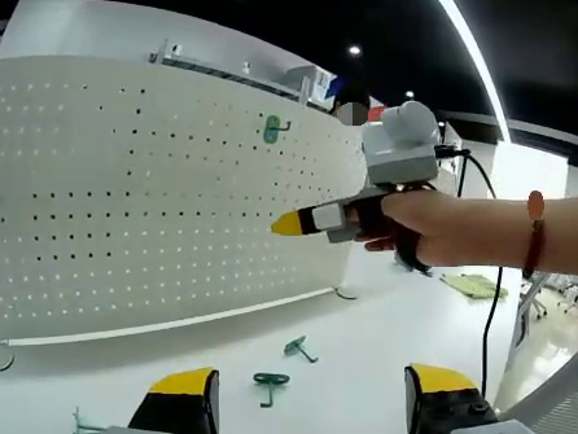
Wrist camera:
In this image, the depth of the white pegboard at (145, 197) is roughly 318 millimeters.
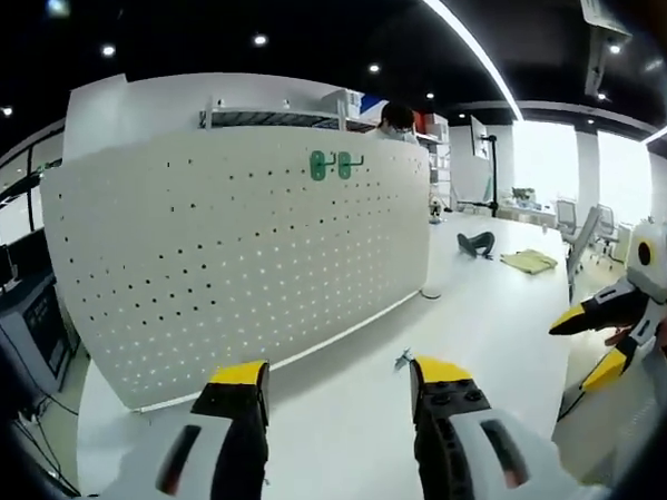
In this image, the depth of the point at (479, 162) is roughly 4357 millimeters.
